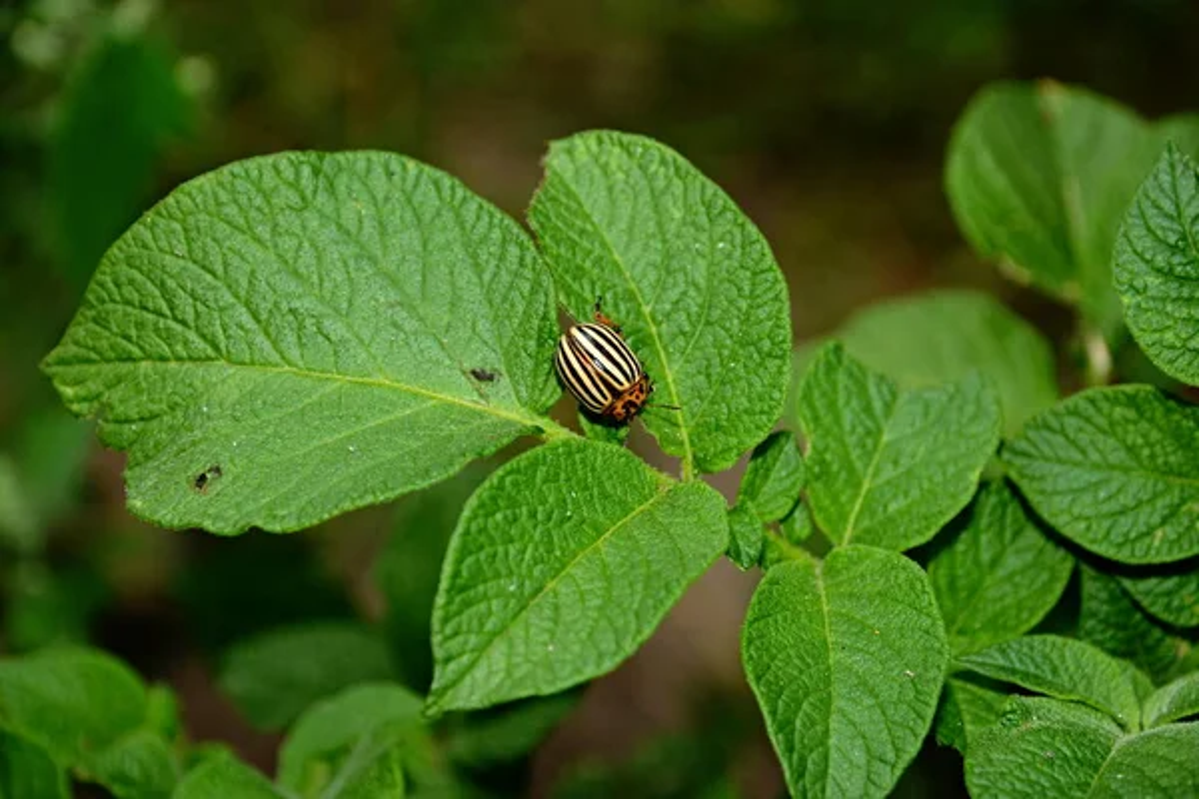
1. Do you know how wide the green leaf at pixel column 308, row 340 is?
1.3 inches.
